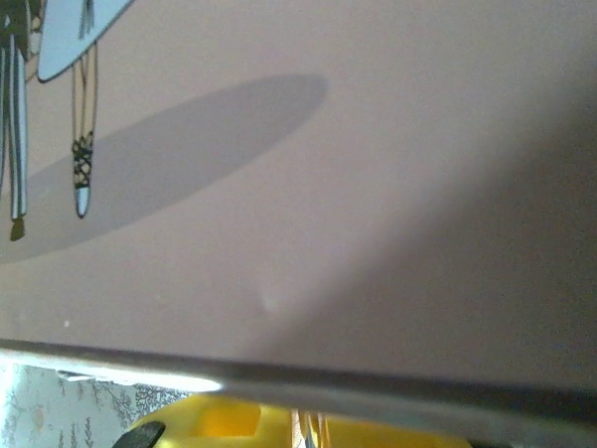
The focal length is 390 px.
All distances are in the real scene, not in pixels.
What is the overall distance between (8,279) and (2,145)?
0.079ft

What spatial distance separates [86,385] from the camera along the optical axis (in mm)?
220

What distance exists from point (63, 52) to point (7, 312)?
1.61 inches

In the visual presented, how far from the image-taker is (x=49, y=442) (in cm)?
24.5

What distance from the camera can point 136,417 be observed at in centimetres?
18.7

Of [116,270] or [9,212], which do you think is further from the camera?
[9,212]

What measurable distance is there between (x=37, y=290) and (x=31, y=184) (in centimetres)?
1.6

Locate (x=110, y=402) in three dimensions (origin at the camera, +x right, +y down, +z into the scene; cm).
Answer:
(-9.9, 9.4, 20.2)

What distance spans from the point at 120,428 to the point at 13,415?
0.155m

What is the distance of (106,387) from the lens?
0.206 metres

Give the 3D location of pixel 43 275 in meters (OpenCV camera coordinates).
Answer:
(-0.036, 0.007, 0.054)

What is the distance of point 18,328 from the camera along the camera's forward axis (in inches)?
2.29

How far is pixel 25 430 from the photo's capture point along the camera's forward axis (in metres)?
0.270

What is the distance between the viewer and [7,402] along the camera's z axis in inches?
11.60

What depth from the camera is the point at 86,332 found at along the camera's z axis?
0.045 m

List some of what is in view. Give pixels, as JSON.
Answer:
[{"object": "narrow slit", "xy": [304, 439]}]
